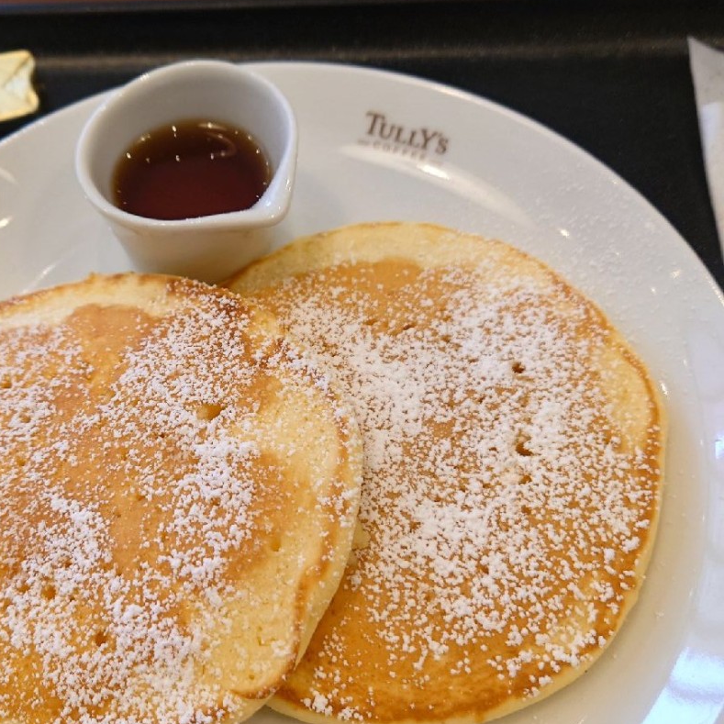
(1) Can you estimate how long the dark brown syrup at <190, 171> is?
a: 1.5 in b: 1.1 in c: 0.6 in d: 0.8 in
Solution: a
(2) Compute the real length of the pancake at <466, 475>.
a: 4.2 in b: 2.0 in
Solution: a
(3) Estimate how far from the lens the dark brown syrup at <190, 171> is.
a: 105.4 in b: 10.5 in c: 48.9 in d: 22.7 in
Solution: b
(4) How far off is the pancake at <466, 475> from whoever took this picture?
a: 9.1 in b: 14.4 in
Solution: a
